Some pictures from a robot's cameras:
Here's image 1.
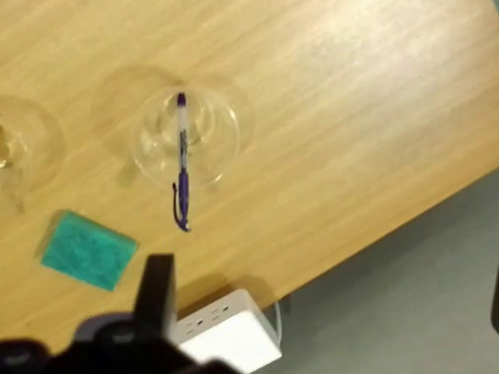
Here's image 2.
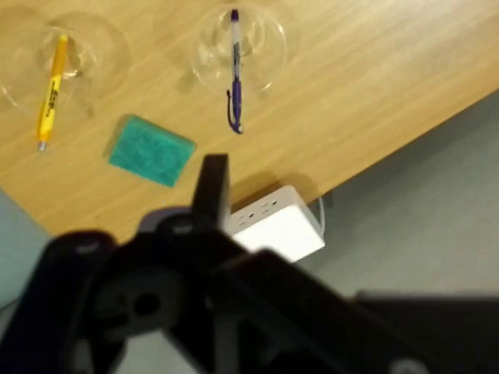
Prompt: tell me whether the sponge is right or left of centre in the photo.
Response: Left.

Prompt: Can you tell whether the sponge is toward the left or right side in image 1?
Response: Left.

